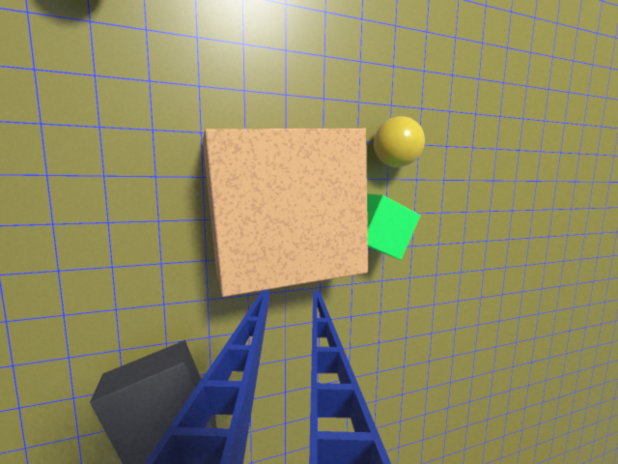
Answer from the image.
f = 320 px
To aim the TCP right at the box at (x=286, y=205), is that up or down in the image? up
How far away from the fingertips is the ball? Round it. 17 centimeters
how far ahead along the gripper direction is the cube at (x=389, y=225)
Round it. 11 centimeters
